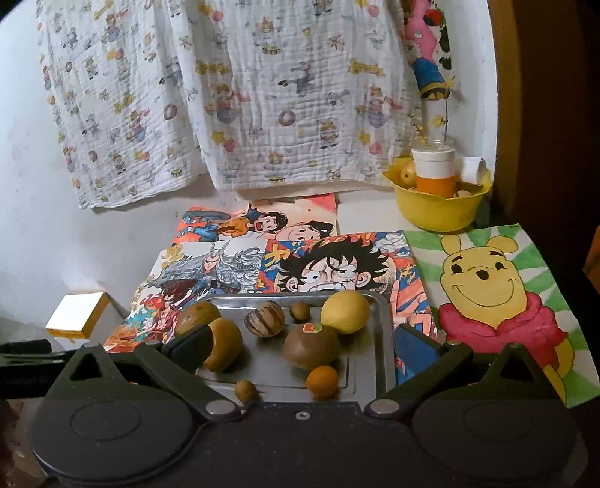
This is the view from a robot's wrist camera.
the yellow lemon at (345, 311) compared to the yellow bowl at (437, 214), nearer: The yellow lemon
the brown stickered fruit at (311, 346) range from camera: 30 cm
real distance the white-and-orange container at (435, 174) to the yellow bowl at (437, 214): 7 cm
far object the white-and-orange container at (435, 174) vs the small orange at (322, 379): The white-and-orange container
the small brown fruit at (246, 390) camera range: 28 cm
